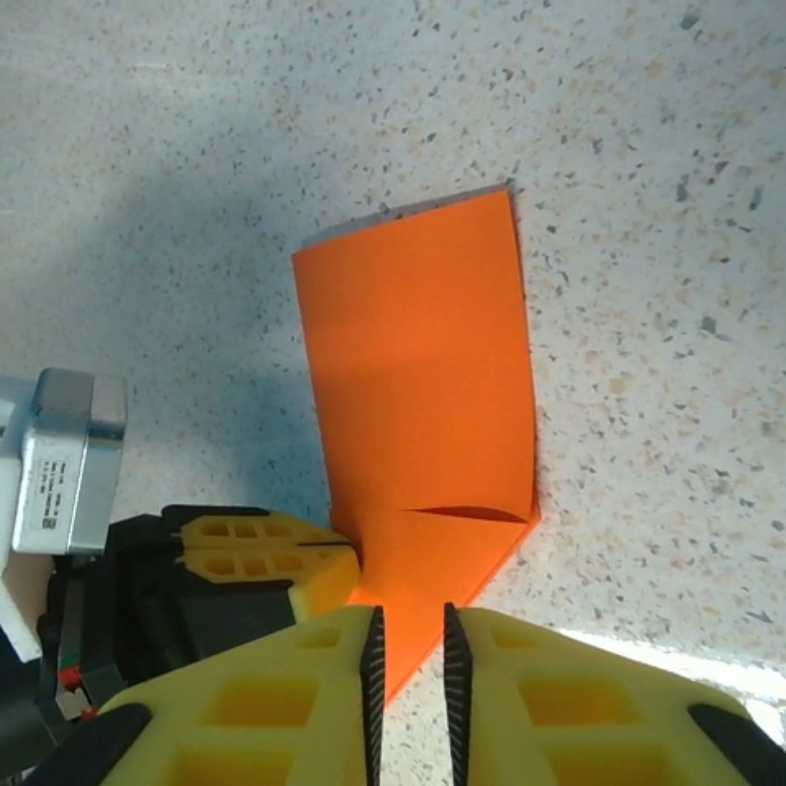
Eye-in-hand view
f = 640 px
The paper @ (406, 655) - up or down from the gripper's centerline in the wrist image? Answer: down
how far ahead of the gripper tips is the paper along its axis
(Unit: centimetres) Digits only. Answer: 9.9
